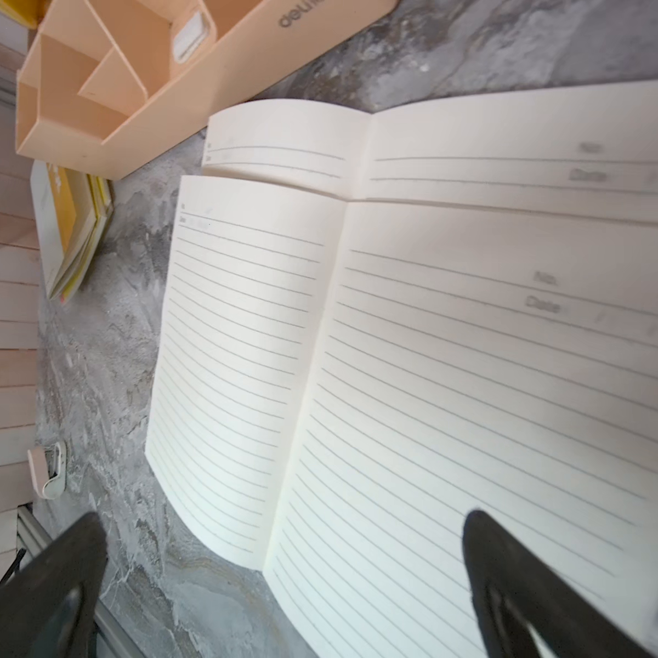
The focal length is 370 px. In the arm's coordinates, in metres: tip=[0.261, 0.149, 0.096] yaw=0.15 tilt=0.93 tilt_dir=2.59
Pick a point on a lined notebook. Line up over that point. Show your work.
Lined notebook: at (481, 291)
Spot straight below the gripper: (434, 466)
Offset right in the image ≈ 0.020 m
Offset up in the image ≈ 0.068 m
Image right, in the arm's axes = (cos(yaw), sin(yaw)) = (cos(0.15), sin(0.15)) = (0.989, 0.149)
Image up, in the arm's axes = (-sin(yaw), cos(yaw)) = (-0.149, 0.989)
Move = offset right × image right + offset up × image up = 0.020 × (0.989, 0.149) + 0.068 × (-0.149, 0.989) = (0.010, 0.070) m
New position = tip + move = (0.261, 0.149) + (0.010, 0.070) = (0.271, 0.219) m
Distance to move = √(0.010² + 0.070²) = 0.071 m
Lined up to begin with (within 0.02 m)? 0.071 ≥ 0.02, so no
